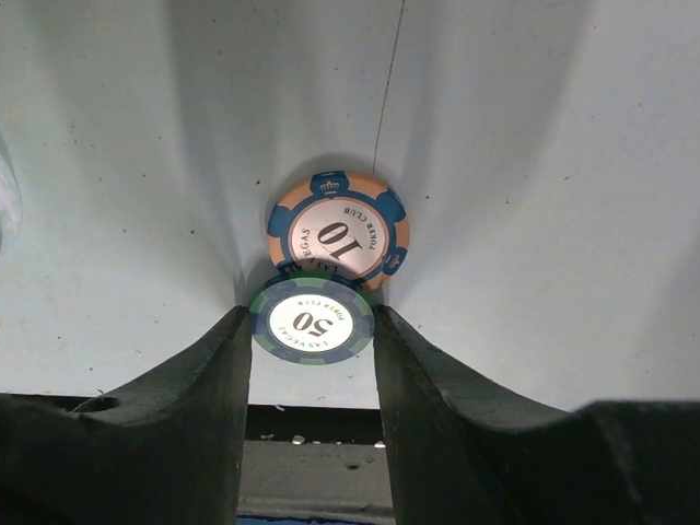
[request] Tell me whether point (407, 409) is closer to the camera than point (321, 264).
[reply] Yep
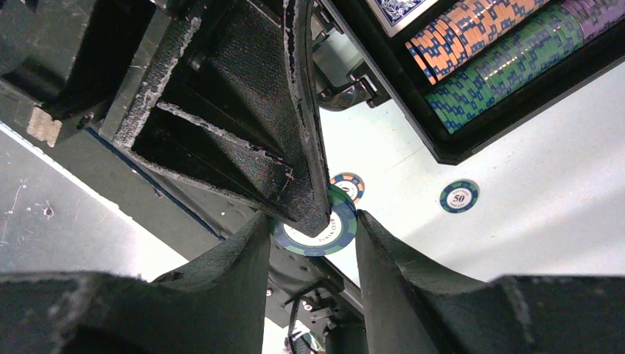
[request] Tell me whether point (461, 130) is closer to the camera than point (396, 233).
[reply] Yep
